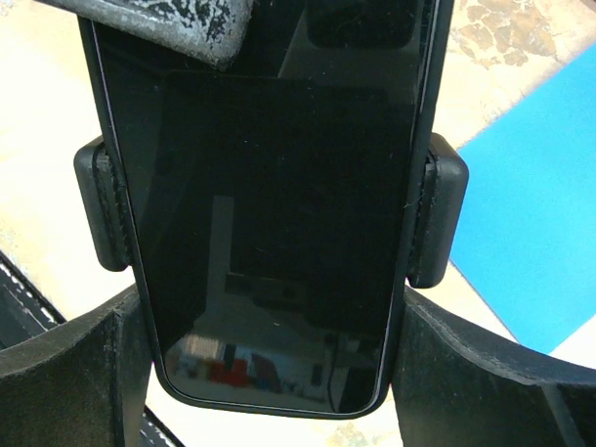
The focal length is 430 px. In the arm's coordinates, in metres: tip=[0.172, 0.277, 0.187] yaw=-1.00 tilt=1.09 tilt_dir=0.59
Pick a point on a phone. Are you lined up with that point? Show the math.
Phone: pixel (268, 149)
Going straight down, the gripper lands at: (270, 285)
Offset right in the image ≈ 0.003 m
Offset up in the image ≈ 0.024 m
Image right, in the arm's axes = (cos(yaw), sin(yaw)) = (cos(-1.00), sin(-1.00)) = (0.540, -0.841)
Image up, in the arm's axes = (-sin(yaw), cos(yaw)) = (0.841, 0.540)
Move = offset right × image right + offset up × image up = 0.003 × (0.540, -0.841) + 0.024 × (0.841, 0.540) = (0.022, 0.010) m
Target = tip + move = (0.172, 0.277) + (0.022, 0.010) = (0.194, 0.287) m
Distance to move = √(0.022² + 0.010²) = 0.024 m
Lined up (within 0.02 m)? 0.024 ≥ 0.02, so no
